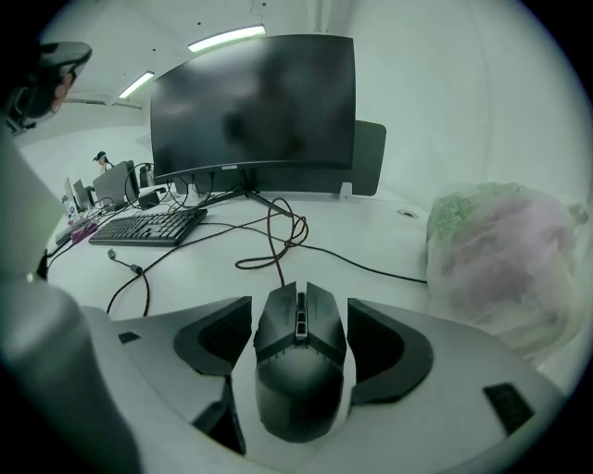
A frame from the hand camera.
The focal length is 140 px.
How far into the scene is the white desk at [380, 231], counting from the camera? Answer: roughly 27.9 centimetres
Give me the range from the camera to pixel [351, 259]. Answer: roughly 20.5 centimetres
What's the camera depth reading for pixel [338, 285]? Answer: roughly 16.5 centimetres
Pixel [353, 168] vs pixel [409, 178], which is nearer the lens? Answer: pixel [353, 168]
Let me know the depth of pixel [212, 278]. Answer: roughly 16.7 centimetres
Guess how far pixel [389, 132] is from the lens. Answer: roughly 64.5 centimetres
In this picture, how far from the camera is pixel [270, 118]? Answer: roughly 27.3 centimetres
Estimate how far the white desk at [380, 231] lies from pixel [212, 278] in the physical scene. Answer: roughly 32.2 centimetres
